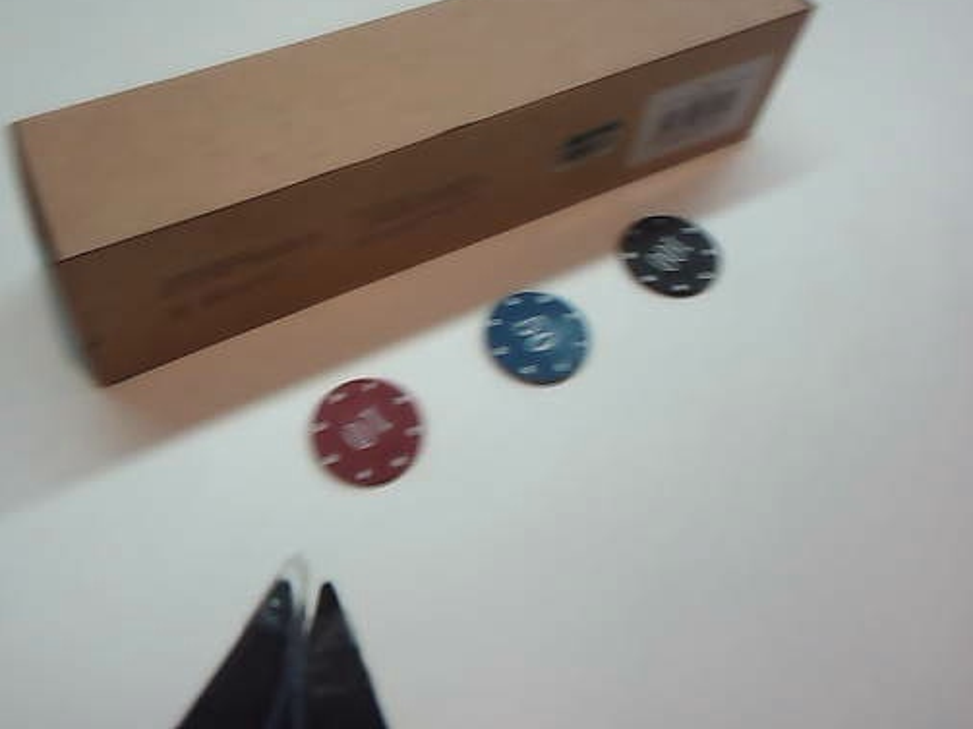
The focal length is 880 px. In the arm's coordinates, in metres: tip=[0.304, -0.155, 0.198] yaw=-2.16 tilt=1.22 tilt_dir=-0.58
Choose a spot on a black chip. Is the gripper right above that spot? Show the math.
Black chip: at (670, 254)
Going straight down, the gripper lands: below the picture
Gap right in the picture ≈ 0.118 m
Gap up in the picture ≈ 0.201 m
Picture right, in the arm's axes = (cos(yaw), sin(yaw)) = (cos(-2.16), sin(-2.16)) = (-0.556, -0.831)
Picture up, in the arm's axes = (-sin(yaw), cos(yaw)) = (0.831, -0.556)
Move = gap right × picture right + gap up × picture up = 0.118 × (-0.556, -0.831) + 0.201 × (0.831, -0.556) = (0.101, -0.210) m
Goal = tip + move = (0.304, -0.155) + (0.101, -0.210) = (0.405, -0.365) m
Distance to move = √(0.101² + (-0.210)²) = 0.233 m
Lined up (within 0.02 m)? 0.233 ≥ 0.02, so no
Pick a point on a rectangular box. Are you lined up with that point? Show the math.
Rectangular box: at (389, 130)
Going straight down, the gripper lands: below the picture
Gap right in the picture ≈ 0.008 m
Gap up in the picture ≈ 0.192 m
Picture right, in the arm's axes = (cos(yaw), sin(yaw)) = (cos(-2.16), sin(-2.16)) = (-0.556, -0.831)
Picture up, in the arm's axes = (-sin(yaw), cos(yaw)) = (0.831, -0.556)
Move = gap right × picture right + gap up × picture up = 0.008 × (-0.556, -0.831) + 0.192 × (0.831, -0.556) = (0.155, -0.113) m
Goal = tip + move = (0.304, -0.155) + (0.155, -0.113) = (0.459, -0.268) m
Distance to move = √(0.155² + (-0.113)²) = 0.192 m
Lined up (within 0.02 m)? 0.192 ≥ 0.02, so no
